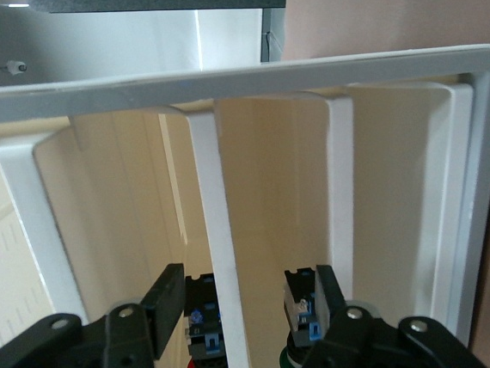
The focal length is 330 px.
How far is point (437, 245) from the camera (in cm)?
20.6
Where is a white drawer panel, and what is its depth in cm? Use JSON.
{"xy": [217, 230], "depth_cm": 16.0}
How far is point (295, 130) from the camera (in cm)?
24.6
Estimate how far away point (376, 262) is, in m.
0.295
